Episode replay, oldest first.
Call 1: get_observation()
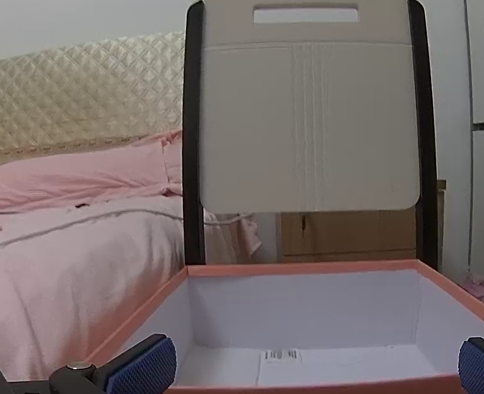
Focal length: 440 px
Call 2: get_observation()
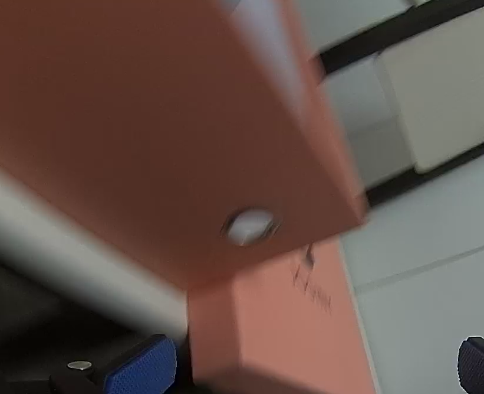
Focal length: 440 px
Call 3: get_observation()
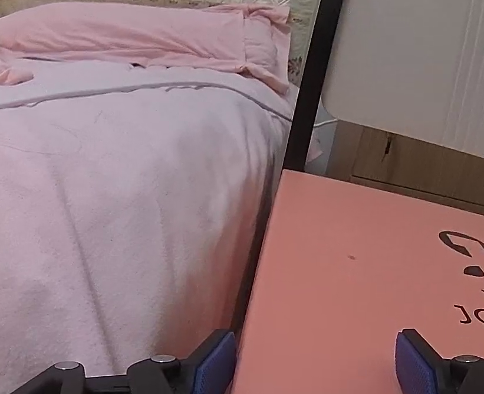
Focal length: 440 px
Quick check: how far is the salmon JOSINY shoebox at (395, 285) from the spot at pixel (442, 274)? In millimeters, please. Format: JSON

{"estimate_mm": 44}

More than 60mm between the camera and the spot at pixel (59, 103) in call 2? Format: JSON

{"estimate": true}

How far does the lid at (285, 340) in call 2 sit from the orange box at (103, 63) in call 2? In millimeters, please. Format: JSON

{"estimate_mm": 220}

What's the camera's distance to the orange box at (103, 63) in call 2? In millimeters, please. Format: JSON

{"estimate_mm": 131}

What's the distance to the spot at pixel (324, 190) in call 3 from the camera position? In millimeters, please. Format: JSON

{"estimate_mm": 376}

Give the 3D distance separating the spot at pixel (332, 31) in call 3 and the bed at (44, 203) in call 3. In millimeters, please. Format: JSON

{"estimate_mm": 343}

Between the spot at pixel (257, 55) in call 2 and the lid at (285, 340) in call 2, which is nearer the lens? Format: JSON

{"estimate": "spot at pixel (257, 55) in call 2"}

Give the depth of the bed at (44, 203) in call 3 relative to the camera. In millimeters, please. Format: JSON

{"estimate_mm": 157}

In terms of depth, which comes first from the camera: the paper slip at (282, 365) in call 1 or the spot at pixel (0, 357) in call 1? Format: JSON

{"estimate": "spot at pixel (0, 357) in call 1"}

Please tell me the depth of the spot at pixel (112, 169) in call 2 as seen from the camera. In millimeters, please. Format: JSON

{"estimate_mm": 168}

